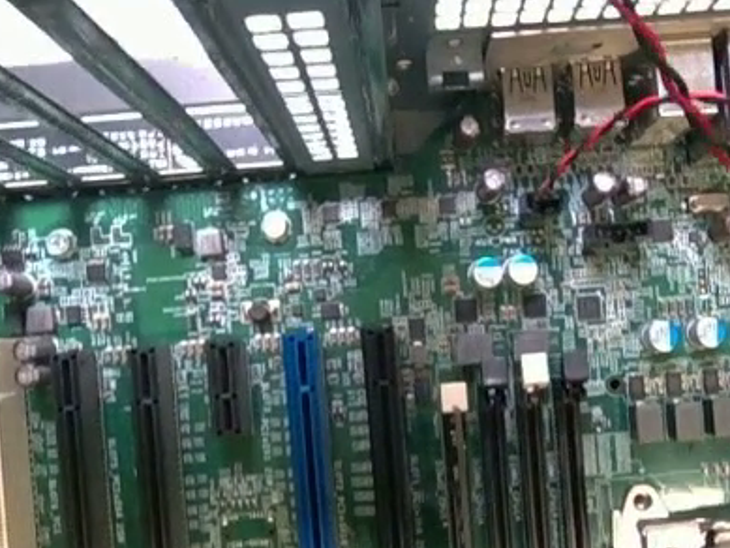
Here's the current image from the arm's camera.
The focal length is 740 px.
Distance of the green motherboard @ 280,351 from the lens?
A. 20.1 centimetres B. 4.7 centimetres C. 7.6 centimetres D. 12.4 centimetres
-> A.
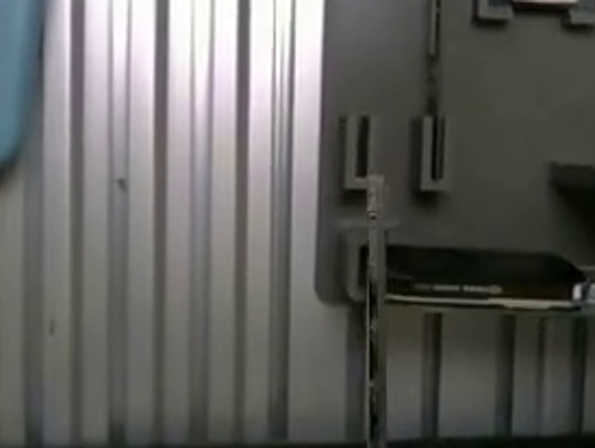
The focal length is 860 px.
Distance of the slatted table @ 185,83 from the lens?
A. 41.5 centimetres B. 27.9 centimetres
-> A.
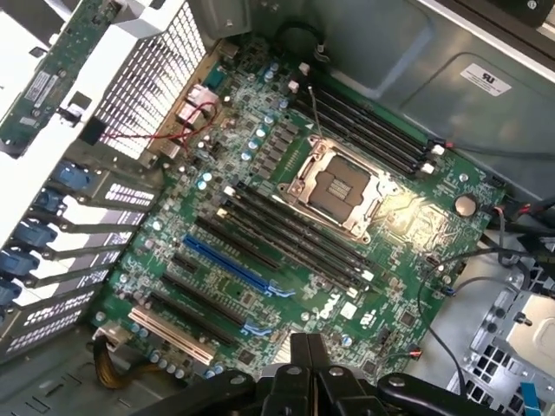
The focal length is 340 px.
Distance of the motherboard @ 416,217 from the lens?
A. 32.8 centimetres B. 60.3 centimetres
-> A.
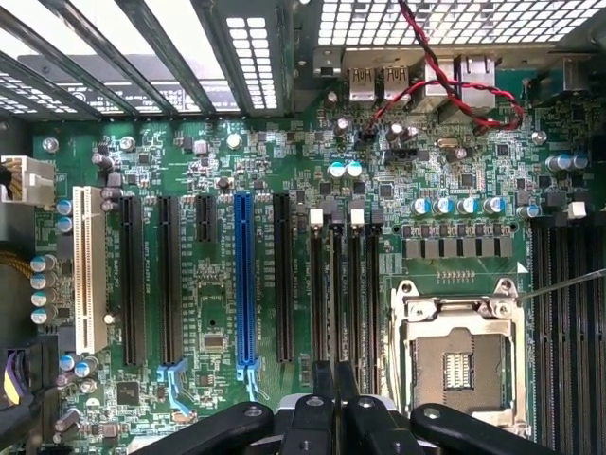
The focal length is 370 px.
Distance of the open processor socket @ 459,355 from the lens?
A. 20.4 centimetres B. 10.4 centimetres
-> A.
